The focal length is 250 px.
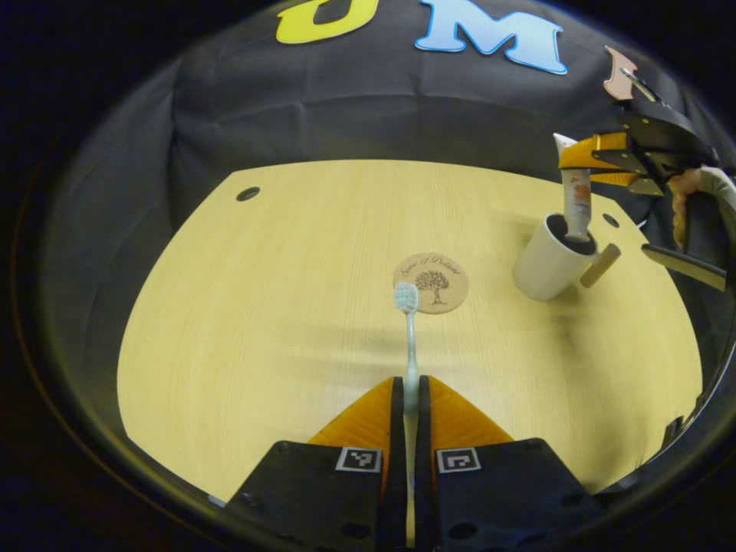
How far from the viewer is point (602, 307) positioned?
249mm

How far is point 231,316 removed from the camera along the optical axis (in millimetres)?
313

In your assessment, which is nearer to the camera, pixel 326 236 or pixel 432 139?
pixel 326 236

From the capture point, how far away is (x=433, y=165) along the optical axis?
0.533 meters

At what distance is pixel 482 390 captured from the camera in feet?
0.715

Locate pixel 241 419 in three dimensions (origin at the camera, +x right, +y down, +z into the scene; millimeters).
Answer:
(-167, 194, 217)

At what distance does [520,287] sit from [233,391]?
41.9 centimetres

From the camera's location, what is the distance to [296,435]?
206mm

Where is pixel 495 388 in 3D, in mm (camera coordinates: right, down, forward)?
(137, 145, 217)

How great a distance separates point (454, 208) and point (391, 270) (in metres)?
0.199

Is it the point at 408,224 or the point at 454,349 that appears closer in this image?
the point at 454,349

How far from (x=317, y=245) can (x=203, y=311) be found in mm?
228

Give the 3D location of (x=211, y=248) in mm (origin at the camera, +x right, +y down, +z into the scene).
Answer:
(-326, -63, 424)

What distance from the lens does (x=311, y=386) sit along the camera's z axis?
0.803ft

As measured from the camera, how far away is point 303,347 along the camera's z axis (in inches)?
10.83

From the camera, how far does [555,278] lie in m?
0.233

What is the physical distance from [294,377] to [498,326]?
25.9 centimetres

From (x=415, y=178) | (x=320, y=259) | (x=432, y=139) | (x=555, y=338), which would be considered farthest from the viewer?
(x=432, y=139)

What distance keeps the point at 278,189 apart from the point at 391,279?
0.395 metres

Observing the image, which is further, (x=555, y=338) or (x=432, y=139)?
(x=432, y=139)

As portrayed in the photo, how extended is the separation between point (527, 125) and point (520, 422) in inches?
31.05

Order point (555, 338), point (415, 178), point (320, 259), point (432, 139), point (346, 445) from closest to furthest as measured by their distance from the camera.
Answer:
1. point (346, 445)
2. point (555, 338)
3. point (320, 259)
4. point (415, 178)
5. point (432, 139)

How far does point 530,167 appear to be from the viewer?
0.556 meters
